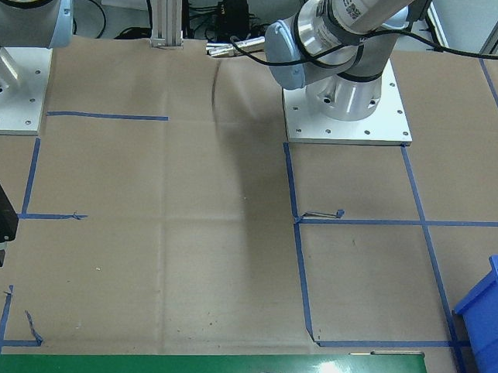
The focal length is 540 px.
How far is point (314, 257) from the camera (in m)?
0.949
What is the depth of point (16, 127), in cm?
104.9
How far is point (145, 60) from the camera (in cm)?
116.9
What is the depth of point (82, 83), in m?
1.137
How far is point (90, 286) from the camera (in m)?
0.902
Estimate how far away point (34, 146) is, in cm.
104.5
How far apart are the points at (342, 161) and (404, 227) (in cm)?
18.0
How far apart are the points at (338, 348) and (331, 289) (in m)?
0.105
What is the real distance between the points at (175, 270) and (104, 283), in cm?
12.0
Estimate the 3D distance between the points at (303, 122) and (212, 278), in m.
0.401
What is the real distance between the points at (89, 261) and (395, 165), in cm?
62.1
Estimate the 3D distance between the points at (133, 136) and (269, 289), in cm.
41.9
